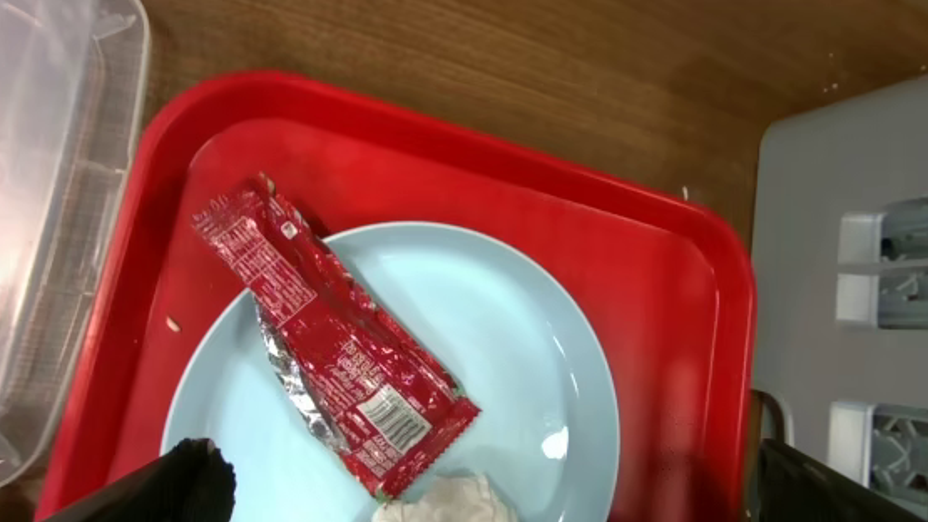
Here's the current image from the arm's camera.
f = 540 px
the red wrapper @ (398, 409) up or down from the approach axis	down
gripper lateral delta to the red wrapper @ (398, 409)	left 1.4 inches
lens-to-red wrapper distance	8.5 inches
